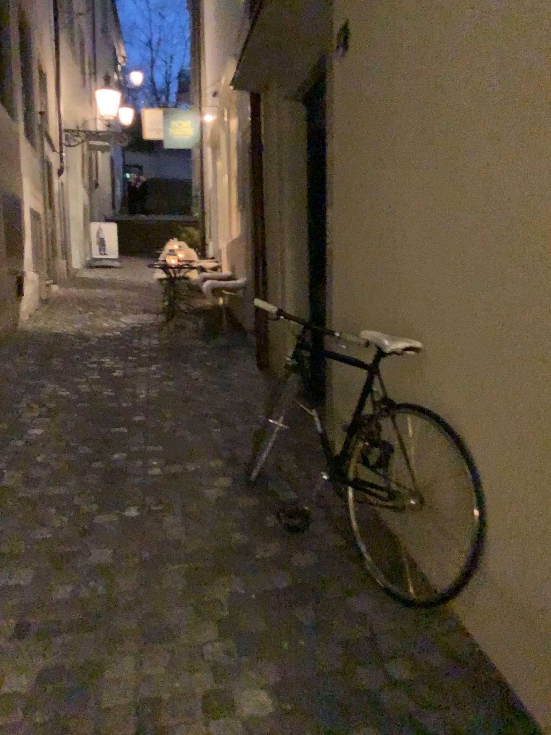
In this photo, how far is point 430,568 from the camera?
2.12 meters

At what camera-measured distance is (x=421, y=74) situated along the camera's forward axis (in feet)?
6.83

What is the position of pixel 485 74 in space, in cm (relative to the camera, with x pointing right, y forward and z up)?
(58, 167, 79)

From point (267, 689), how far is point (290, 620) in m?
0.29

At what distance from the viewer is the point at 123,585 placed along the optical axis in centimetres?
215

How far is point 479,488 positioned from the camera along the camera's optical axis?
1807mm

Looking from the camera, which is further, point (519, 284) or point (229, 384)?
point (229, 384)

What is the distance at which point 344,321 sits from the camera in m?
3.15

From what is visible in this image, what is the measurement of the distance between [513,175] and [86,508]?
219cm

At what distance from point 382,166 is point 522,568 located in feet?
5.41

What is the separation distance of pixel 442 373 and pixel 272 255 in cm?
274

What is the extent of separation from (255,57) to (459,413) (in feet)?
10.4

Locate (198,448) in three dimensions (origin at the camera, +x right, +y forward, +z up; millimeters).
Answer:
(-436, 3439, -505)

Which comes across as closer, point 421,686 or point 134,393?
point 421,686

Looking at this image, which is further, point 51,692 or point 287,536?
point 287,536

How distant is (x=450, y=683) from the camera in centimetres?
168

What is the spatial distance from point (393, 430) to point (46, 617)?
137cm

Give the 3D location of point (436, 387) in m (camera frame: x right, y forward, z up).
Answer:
(0.56, 2.08, -0.10)

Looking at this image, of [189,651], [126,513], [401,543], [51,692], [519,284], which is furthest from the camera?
[126,513]

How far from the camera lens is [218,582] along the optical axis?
7.11ft

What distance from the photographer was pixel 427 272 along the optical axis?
2.11m

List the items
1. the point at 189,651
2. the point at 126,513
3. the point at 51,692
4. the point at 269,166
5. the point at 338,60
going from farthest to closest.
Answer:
1. the point at 269,166
2. the point at 338,60
3. the point at 126,513
4. the point at 189,651
5. the point at 51,692

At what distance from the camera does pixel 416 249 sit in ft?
7.19
